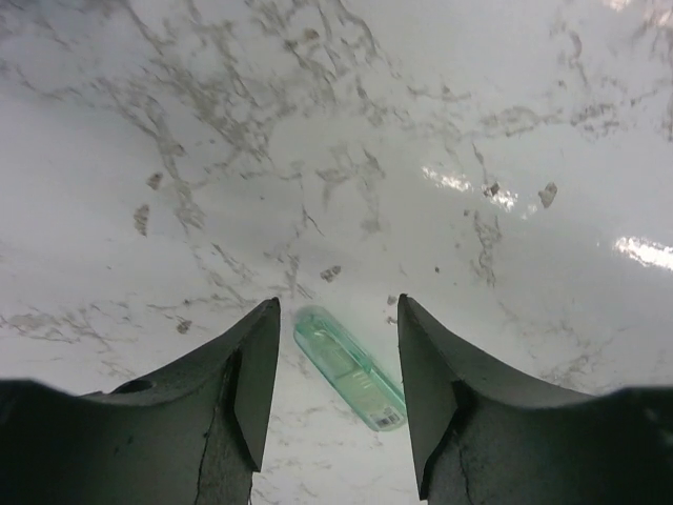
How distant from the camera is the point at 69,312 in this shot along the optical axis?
21.7 cm

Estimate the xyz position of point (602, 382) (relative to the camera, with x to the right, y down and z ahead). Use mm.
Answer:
(144, 71, 227)

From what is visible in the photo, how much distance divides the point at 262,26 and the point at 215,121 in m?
0.041

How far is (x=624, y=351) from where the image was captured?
217 mm

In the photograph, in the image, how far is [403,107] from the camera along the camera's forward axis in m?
0.166

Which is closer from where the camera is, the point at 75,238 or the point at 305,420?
the point at 75,238

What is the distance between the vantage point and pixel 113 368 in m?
0.234

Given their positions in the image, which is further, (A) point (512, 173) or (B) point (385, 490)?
(B) point (385, 490)

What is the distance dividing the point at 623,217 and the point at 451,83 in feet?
0.327

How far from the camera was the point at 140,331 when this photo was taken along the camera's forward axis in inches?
8.71

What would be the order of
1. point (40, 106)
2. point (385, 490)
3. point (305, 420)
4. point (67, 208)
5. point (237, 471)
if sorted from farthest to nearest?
1. point (385, 490)
2. point (305, 420)
3. point (67, 208)
4. point (40, 106)
5. point (237, 471)

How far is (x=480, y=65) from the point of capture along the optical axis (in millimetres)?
158

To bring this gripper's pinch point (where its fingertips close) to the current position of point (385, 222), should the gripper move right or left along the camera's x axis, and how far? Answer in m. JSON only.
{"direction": "right", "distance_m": 0.021}

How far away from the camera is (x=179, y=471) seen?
0.205 ft

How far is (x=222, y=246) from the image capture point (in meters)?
0.196

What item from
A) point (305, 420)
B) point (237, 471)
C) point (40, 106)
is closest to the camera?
point (237, 471)

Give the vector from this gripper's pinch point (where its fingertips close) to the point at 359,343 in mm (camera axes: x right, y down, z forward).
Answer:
(10, 29, 70)

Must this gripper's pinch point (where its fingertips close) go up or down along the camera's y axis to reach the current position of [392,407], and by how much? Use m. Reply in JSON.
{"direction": "down", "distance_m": 0.064}

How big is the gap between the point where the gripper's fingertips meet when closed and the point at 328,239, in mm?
51

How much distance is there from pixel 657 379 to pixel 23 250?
0.339 m

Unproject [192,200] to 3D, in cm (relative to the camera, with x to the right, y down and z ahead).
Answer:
(-6.8, -2.4, 18.7)

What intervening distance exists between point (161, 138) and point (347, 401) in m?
0.159

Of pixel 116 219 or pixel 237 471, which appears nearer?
pixel 237 471

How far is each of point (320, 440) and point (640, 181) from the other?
0.720 ft

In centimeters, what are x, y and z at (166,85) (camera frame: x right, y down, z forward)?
(-7.1, -6.8, 16.5)

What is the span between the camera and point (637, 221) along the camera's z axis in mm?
184

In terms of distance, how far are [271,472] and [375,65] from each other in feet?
0.825
